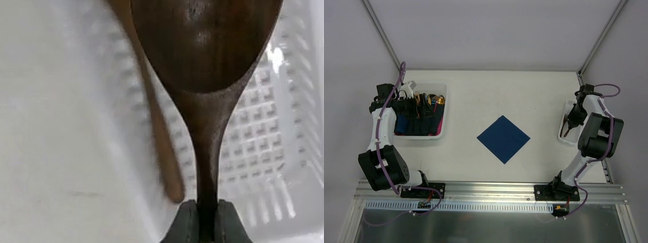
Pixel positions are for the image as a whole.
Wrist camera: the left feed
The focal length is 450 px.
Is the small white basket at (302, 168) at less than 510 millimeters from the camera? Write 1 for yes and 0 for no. 1
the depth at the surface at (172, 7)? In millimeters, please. 107 millimeters.
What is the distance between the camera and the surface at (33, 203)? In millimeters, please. 273 millimeters.
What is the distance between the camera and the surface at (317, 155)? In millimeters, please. 245 millimeters.
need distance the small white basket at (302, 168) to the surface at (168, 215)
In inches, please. 3.4 inches.
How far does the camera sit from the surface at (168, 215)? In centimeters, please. 27.2 centimeters.
